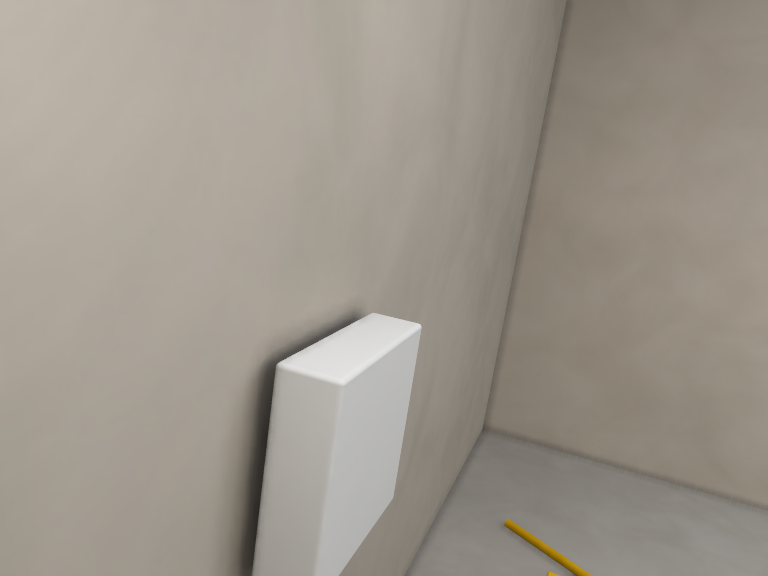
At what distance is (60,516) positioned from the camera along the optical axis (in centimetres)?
52.9

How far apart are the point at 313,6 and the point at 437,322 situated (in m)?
1.125

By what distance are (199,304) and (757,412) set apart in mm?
3008

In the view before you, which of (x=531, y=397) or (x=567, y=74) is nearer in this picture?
(x=567, y=74)

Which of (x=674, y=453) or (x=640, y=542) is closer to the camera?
(x=640, y=542)

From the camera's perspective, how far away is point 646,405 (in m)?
3.048

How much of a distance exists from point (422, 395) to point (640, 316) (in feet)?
5.498

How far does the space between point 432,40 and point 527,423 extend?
8.171 feet

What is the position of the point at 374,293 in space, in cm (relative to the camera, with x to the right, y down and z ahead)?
(-1.8, 1.1, 118.3)

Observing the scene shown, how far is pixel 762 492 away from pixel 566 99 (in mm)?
2089

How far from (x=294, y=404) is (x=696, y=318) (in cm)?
264.1

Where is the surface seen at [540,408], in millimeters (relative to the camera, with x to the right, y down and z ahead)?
(820, 631, 3233)

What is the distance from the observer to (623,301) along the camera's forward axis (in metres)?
3.010

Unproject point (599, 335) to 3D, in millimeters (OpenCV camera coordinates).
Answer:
(1074, 237, 3073)

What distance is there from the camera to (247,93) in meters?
0.655

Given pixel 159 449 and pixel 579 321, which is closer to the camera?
pixel 159 449

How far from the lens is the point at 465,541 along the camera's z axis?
7.674ft

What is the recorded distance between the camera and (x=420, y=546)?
2.268 metres

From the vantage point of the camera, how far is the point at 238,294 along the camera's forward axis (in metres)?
0.723

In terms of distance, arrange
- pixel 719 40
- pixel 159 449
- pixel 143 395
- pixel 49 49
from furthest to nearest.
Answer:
1. pixel 719 40
2. pixel 159 449
3. pixel 143 395
4. pixel 49 49

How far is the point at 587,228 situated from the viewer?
118.69 inches

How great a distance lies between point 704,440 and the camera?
298.1 centimetres

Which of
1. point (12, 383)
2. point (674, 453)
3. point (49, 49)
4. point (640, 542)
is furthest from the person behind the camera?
point (674, 453)
